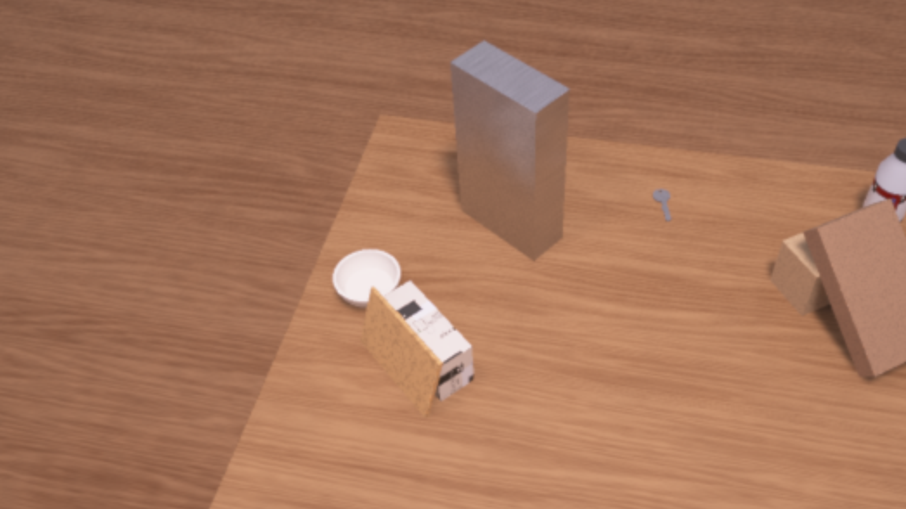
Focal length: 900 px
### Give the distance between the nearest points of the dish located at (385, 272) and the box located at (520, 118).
12.4 cm

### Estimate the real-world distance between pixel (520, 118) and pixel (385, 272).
26.5 cm

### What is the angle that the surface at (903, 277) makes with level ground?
37°

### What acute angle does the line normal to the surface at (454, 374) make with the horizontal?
0°

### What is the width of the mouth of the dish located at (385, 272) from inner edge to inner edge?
7.1 cm

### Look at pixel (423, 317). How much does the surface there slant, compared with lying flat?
0°

